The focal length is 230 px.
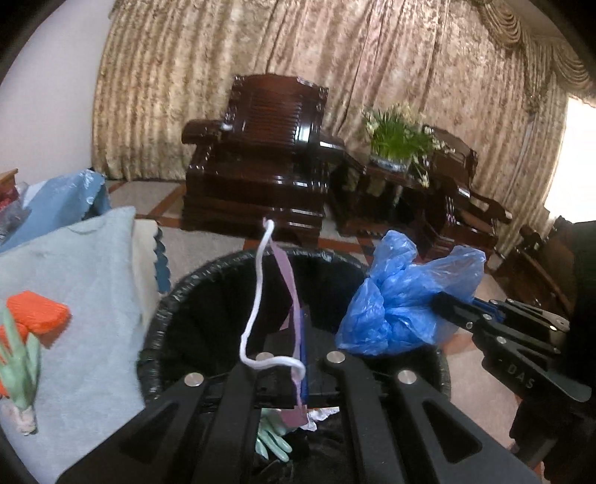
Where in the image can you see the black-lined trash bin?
(178,294)

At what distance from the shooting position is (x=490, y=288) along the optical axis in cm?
137.9

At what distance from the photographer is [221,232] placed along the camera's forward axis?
1.25m

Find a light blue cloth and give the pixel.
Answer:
(81,283)

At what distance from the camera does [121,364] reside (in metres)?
0.15

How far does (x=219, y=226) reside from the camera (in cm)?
129.0

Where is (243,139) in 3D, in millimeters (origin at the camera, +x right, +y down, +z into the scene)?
(-384, -799, 1421)

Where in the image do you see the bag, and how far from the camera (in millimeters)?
[402,298], 154 millimeters

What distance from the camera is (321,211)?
1.18 metres

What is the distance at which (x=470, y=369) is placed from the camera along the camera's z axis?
80.4 cm

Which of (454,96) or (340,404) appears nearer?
(340,404)

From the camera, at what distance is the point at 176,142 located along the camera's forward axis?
160.9 centimetres

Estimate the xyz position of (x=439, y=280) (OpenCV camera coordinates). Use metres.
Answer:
(0.106, 0.020, 0.146)

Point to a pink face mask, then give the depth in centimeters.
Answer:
(294,320), 10.4 centimeters

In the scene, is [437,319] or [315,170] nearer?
[437,319]

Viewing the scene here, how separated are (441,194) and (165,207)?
1946 millimetres

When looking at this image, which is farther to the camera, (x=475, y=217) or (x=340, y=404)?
(x=475, y=217)

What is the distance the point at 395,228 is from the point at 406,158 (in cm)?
51.1

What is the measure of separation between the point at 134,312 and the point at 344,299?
0.936 ft

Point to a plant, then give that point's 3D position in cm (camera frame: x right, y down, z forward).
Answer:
[395, 138], at (58.6, -69.5, 116.4)

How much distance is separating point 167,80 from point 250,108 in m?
0.87

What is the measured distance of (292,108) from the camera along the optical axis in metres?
1.40
